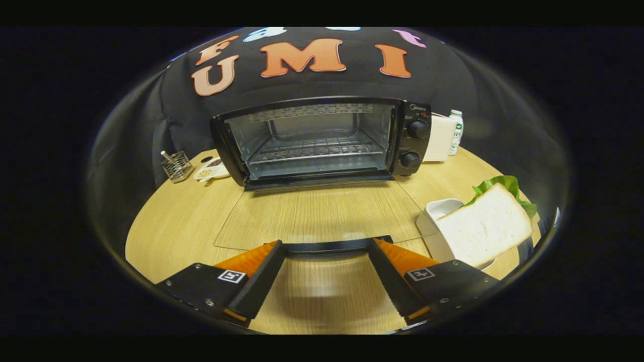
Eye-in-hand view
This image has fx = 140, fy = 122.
**Question:** how far away is the spot at x=254, y=76 from the camera in this shot
(Unit: millimeters)
**Answer:** approximately 500 millimeters

**Question:** Let me check the distance from the spot at x=266, y=179 to the spot at x=271, y=186. (Unit: millimeters)
**Answer:** approximately 25 millimeters

**Question:** Which object has the greater depth, the spot at x=271, y=186 or the spot at x=240, y=263?
**Answer:** the spot at x=271, y=186

